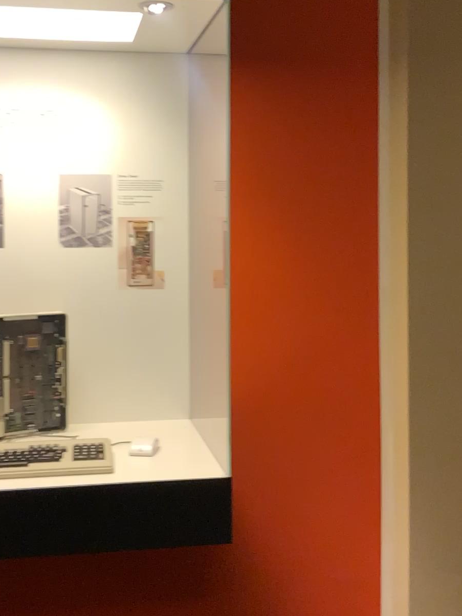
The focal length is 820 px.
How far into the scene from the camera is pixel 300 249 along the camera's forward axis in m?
2.51

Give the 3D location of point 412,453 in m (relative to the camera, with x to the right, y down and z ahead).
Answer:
(0.54, 0.43, 2.51)

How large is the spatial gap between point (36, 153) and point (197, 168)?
0.36 m

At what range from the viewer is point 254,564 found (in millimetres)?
2560

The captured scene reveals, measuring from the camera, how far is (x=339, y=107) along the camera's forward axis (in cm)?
250

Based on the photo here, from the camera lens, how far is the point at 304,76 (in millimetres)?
2467

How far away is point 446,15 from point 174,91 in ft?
3.44

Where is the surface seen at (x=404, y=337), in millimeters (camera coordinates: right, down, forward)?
(517, 86, 2486)

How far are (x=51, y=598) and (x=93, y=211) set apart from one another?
126cm

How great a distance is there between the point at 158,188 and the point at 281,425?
101 centimetres

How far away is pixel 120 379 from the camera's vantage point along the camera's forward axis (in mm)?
1829

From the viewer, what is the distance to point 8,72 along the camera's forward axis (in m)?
1.71

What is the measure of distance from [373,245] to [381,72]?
54 centimetres

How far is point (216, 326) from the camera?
2.37 m

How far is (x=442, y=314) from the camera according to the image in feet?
8.17

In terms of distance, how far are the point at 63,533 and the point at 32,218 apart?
0.69 meters

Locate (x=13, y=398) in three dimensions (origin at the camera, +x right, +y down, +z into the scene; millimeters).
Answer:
(-475, 198, 1788)

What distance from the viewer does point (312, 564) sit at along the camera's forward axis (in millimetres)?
2601
